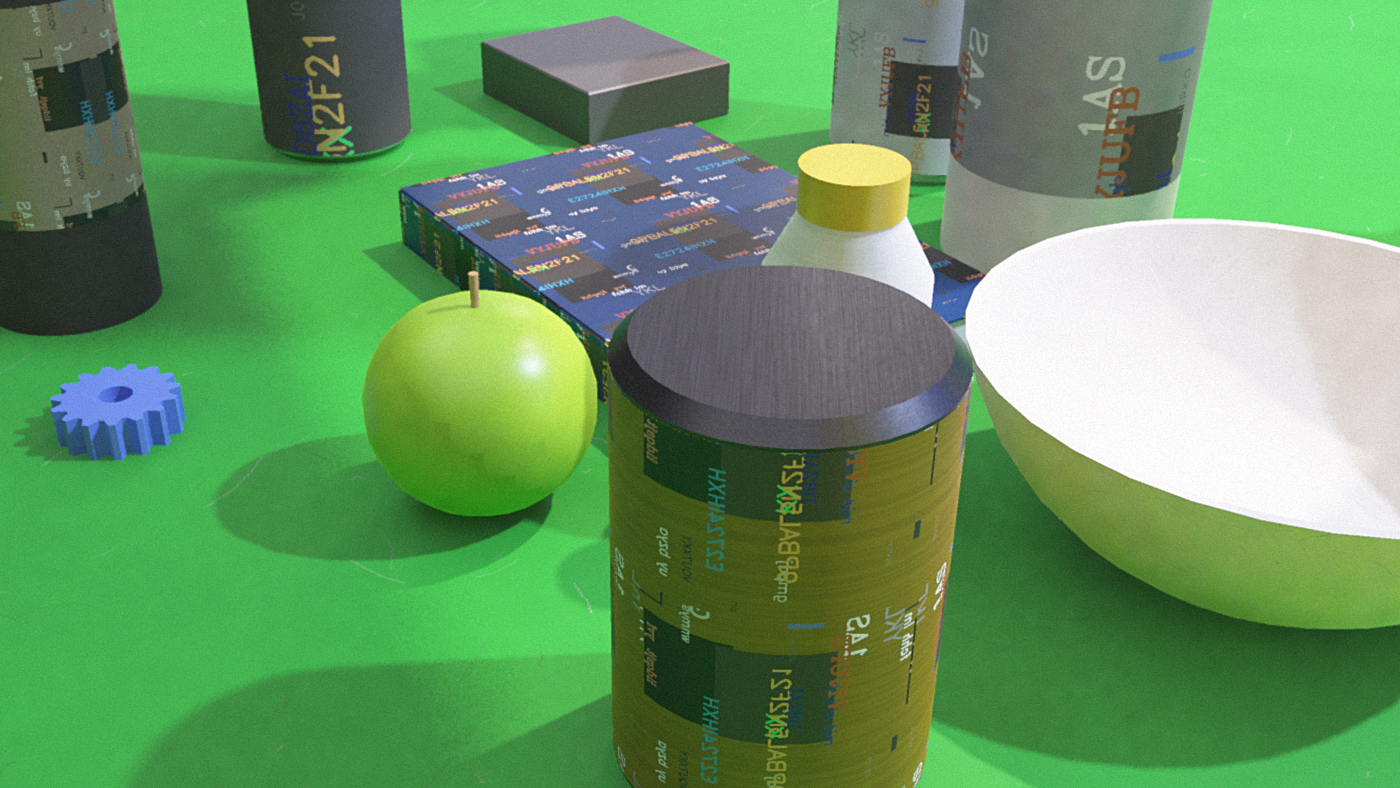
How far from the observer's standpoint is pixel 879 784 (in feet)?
1.084

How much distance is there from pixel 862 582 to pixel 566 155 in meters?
0.367

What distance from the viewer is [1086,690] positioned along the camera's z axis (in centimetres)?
38.3

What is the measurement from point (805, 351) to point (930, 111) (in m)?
0.372

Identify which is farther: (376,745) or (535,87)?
(535,87)

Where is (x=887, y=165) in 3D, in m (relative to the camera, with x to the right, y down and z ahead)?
(0.050, -0.061, 0.408)

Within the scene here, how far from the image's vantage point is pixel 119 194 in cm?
52.7

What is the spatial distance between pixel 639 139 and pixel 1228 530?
35.8 centimetres

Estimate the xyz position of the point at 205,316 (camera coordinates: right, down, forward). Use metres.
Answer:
(-0.177, -0.028, 0.550)

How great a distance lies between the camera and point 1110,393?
479mm

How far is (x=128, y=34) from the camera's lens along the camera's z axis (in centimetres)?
83.7

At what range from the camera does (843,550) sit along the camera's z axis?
0.959 feet

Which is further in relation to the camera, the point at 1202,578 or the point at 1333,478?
the point at 1333,478

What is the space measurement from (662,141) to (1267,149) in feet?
0.950

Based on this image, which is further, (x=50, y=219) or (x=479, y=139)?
(x=479, y=139)

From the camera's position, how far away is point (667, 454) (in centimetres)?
29.1

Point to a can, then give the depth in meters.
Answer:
[780, 528], 0.288 meters

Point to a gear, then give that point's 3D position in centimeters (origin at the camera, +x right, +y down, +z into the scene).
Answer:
(118,412), at (-17.7, 0.6, 46.7)

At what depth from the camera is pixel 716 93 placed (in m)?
0.732
